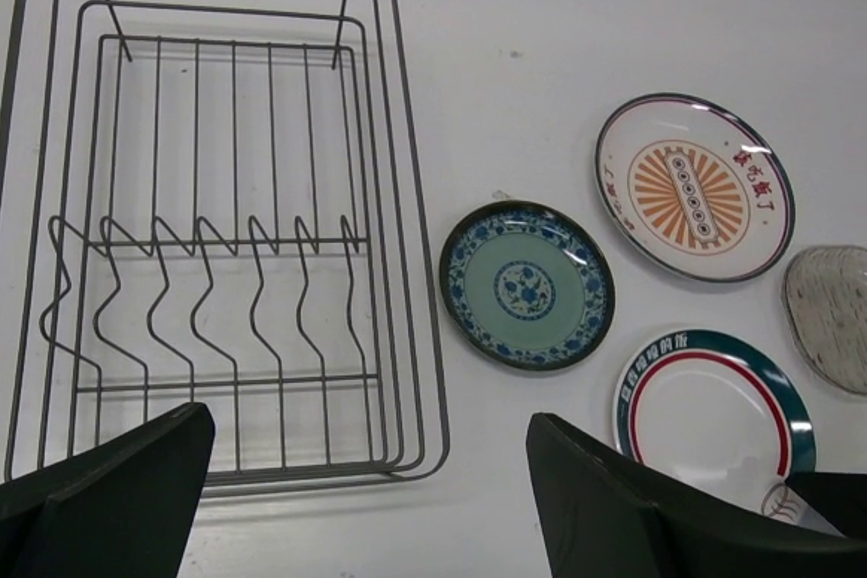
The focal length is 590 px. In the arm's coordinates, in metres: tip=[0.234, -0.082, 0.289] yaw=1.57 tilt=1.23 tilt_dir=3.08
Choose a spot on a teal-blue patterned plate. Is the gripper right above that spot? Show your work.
Teal-blue patterned plate: at (528, 288)
Where the gripper would land: (309, 509)
Error right in the image: about 0.171 m
Error up in the image: about 0.182 m
Image right, in the arm's axes = (cos(yaw), sin(yaw)) = (cos(1.57), sin(1.57)) = (0.001, 1.000)
Image up, in the arm's axes = (-sin(yaw), cos(yaw)) = (-1.000, 0.001)
Move = error right * image right + error up * image up = 0.171 * (0.001, 1.000) + 0.182 * (-1.000, 0.001) = (-0.182, 0.171) m
Goal = tip + move = (0.234, -0.082) + (-0.182, 0.171) = (0.052, 0.089) m
Length of the move = sqrt((-0.182)^2 + 0.171^2) = 0.250 m
Lined up (within 0.02 m)? 0.250 >= 0.02, so no
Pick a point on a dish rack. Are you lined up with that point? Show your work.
Dish rack: at (206, 228)
Where the gripper would land: (309, 509)
Error right in the image: about -0.093 m
Error up in the image: about 0.213 m
Image right, in the arm's axes = (cos(yaw), sin(yaw)) = (cos(1.57), sin(1.57)) = (0.001, 1.000)
Image up, in the arm's axes = (-sin(yaw), cos(yaw)) = (-1.000, 0.001)
Move = error right * image right + error up * image up = -0.093 * (0.001, 1.000) + 0.213 * (-1.000, 0.001) = (-0.213, -0.093) m
Goal = tip + move = (0.234, -0.082) + (-0.213, -0.093) = (0.021, -0.175) m
Length of the move = sqrt((-0.213)^2 + (-0.093)^2) = 0.232 m
Lined up (within 0.02 m)? 0.232 >= 0.02, so no
